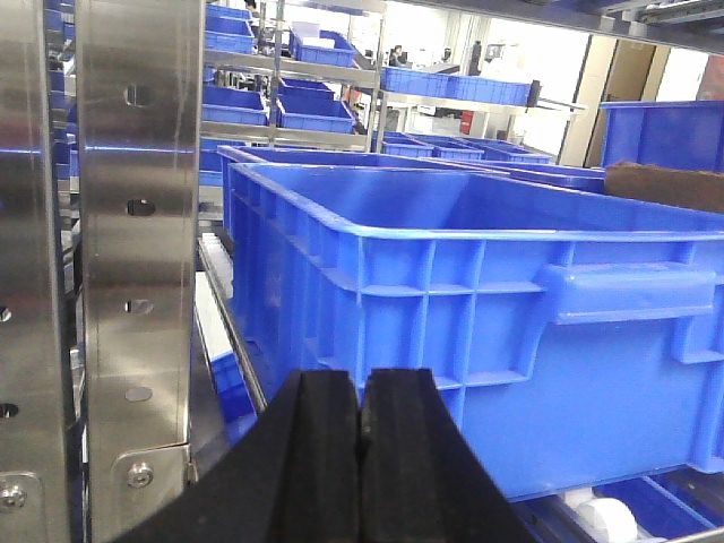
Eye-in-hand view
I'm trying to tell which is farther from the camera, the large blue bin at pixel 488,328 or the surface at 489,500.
the large blue bin at pixel 488,328
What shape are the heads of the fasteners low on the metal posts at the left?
Round
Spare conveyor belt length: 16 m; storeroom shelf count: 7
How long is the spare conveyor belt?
16 m
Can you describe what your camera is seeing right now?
A big blue plastic bin sits beside perforated metal uprights, with racks of more blue bins behind it and dark gripper fingers at the bottom of the view.
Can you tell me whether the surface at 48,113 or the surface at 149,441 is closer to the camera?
the surface at 48,113
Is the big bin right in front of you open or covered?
It is open at the top.
